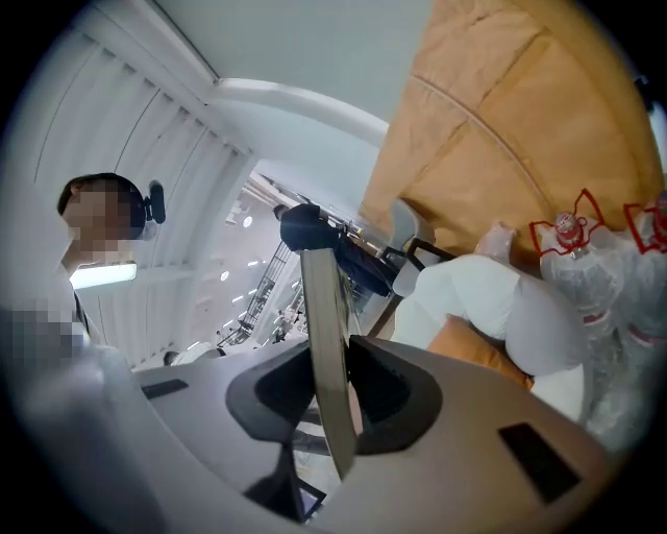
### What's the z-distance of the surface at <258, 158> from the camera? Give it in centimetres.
~193.6 centimetres

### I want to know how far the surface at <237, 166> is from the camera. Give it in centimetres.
~181.9 centimetres

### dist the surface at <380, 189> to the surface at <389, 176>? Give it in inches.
~7.8 inches

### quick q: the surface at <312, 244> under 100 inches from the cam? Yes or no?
yes

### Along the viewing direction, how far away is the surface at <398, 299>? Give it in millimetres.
~1652 millimetres

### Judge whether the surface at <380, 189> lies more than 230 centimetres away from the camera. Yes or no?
no

